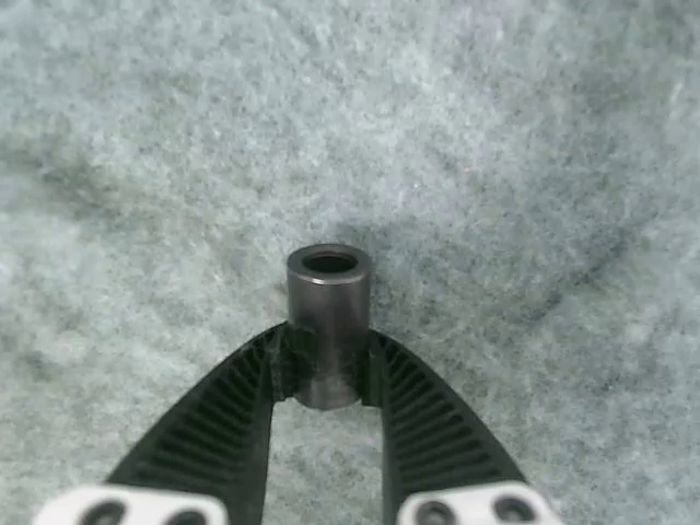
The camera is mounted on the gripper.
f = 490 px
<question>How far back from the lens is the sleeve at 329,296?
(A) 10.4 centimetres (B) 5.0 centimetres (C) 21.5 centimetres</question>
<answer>A</answer>
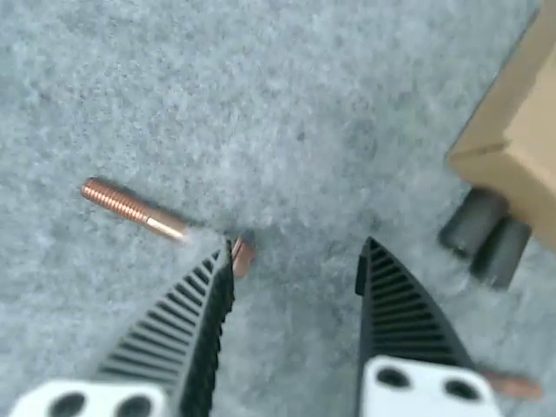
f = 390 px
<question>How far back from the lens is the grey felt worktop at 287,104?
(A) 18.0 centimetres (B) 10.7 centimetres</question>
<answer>A</answer>
